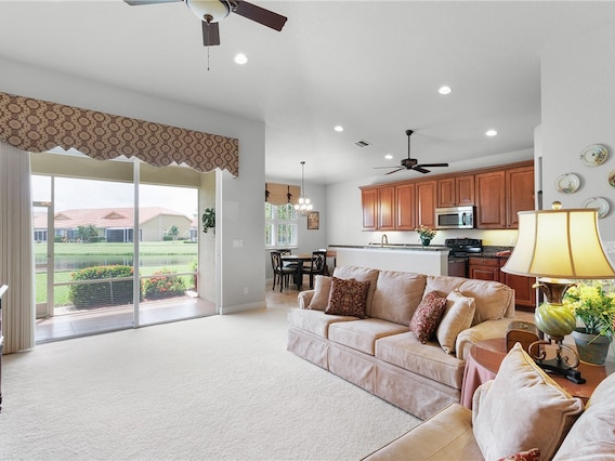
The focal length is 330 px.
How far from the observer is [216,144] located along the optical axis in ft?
16.1

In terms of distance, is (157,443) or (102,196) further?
(102,196)

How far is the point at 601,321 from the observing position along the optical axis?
1.48 metres

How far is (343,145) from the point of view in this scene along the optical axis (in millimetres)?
6430

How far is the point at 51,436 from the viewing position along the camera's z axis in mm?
2130

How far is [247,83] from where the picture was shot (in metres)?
4.02

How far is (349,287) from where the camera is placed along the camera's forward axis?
338 centimetres

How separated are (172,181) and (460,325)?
447 cm

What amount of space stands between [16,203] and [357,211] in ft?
24.5

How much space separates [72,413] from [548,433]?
9.33ft

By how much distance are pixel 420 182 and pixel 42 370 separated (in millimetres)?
7188

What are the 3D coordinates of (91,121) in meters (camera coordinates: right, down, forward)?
(-2.52, -1.27, 3.94)

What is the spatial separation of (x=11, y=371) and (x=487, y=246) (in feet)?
24.6

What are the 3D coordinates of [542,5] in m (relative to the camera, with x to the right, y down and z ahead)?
(1.83, -1.75, 2.55)

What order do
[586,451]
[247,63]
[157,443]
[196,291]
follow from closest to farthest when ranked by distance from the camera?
1. [586,451]
2. [157,443]
3. [247,63]
4. [196,291]

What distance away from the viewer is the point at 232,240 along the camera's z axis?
5.22m

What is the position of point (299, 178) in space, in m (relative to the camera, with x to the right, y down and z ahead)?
(-0.22, -1.50, 9.52)

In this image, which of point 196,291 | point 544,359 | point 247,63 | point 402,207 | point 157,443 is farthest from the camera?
point 402,207

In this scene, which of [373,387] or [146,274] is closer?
[373,387]

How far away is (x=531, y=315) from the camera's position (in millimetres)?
5241

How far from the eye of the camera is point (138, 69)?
147 inches

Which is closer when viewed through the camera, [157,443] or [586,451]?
[586,451]

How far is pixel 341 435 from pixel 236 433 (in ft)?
2.21
